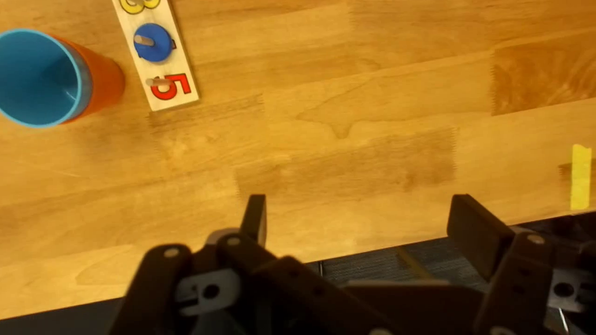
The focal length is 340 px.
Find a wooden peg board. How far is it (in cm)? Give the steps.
Position in the image: (158, 67)
Edges: (132, 58), (181, 41)
Size in the image = √((181 − 132)² + (58 − 41)²) = 52 px
Real size ≈ 5.6 cm
Depth = focal length × real size / size in the image = 340 × 5.6 / 52 = 36.6 cm
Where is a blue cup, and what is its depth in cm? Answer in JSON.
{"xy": [37, 77], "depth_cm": 33.0}
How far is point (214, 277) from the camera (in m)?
0.109
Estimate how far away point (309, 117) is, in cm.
40.0
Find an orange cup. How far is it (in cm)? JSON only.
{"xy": [106, 77], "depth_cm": 33.6}
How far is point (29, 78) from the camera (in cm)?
32.1
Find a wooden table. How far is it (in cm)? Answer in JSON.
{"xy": [349, 162], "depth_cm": 41.5}
